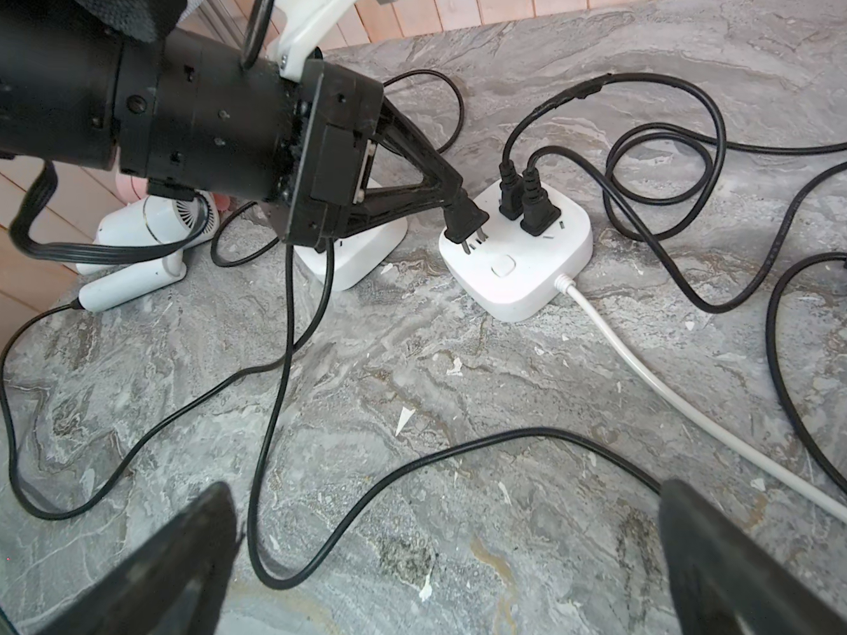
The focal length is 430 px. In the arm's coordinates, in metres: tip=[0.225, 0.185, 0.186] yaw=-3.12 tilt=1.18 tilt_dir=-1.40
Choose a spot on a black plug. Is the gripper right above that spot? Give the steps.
Black plug: pixel (540, 211)
Going straight down, the gripper lands at: (571, 584)
Error right in the picture ≈ 0.020 m (measured in the arm's xy plane; from this camera angle, the point appears left of the landing spot)
Error up in the picture ≈ 0.201 m
Picture right, in the arm's axes = (cos(yaw), sin(yaw)) = (cos(-3.12), sin(-3.12)) = (-1.000, -0.022)
Picture up, in the arm's axes = (-sin(yaw), cos(yaw)) = (0.022, -1.000)
Move = error right × picture right + error up × picture up = 0.020 × (-1.000, -0.022) + 0.201 × (0.022, -1.000) = (-0.016, -0.201) m
Goal = tip + move = (0.225, 0.185) + (-0.016, -0.201) = (0.209, -0.016) m
Length of the move = √((-0.016)² + (-0.201)²) = 0.202 m
Lined up (within 0.02 m)? 0.202 ≥ 0.02, so no
